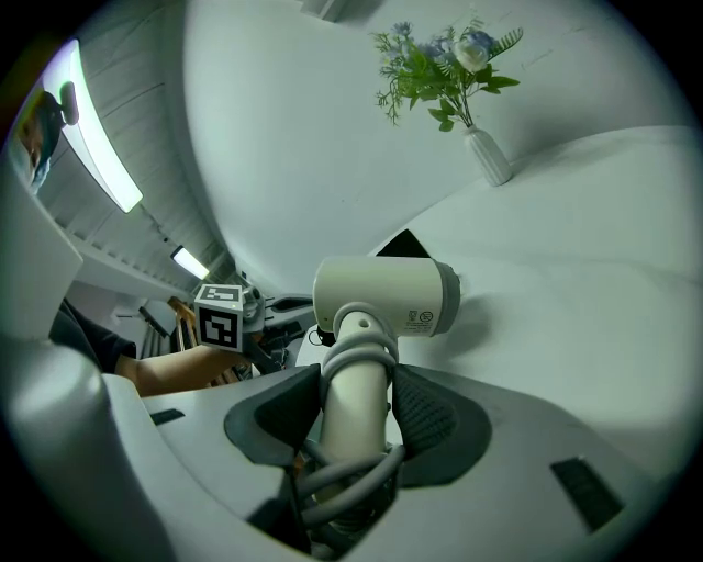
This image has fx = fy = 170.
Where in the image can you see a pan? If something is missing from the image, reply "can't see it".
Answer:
can't see it
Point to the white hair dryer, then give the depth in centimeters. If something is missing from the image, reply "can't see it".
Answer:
385,294, 12 cm
